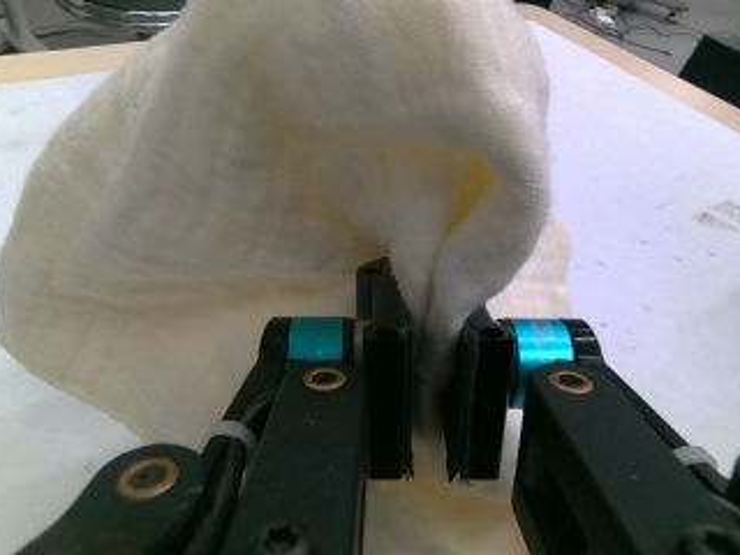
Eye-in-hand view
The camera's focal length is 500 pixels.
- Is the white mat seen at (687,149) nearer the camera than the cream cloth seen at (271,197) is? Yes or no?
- No.
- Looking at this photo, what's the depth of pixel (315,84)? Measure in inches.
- I'd estimate 3.3 in.
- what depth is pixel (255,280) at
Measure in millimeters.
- 115 mm from the camera.
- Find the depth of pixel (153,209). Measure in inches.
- It's about 3.9 in away.
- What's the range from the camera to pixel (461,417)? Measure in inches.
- I'd estimate 3.4 in.
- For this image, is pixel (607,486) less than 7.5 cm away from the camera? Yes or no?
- Yes.
